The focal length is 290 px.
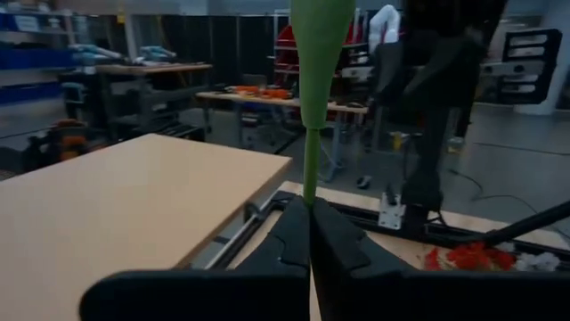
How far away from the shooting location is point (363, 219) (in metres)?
0.767

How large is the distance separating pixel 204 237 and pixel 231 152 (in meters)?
0.593

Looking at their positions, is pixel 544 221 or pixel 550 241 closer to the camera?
pixel 544 221

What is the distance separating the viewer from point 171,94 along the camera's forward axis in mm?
4194

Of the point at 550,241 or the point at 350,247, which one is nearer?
the point at 350,247

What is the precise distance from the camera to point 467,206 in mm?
2801

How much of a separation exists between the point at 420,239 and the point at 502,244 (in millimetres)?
171

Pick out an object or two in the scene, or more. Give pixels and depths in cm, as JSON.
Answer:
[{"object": "broad leaf", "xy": [321, 45], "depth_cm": 7.3}, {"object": "stalk", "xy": [310, 160], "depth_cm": 9.1}]

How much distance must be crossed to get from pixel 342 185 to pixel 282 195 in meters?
2.315

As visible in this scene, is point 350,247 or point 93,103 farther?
point 93,103

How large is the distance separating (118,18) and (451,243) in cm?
591.1

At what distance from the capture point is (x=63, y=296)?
0.504 meters

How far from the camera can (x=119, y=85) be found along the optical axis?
4.000 m

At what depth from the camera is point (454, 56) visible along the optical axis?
22.9cm

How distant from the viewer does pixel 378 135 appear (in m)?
3.698

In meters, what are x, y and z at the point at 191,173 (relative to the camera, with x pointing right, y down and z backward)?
(-0.337, 0.035, -1.014)

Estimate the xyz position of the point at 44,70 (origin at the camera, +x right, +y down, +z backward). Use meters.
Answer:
(-3.819, -1.460, -4.505)

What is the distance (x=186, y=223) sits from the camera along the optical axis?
731 millimetres
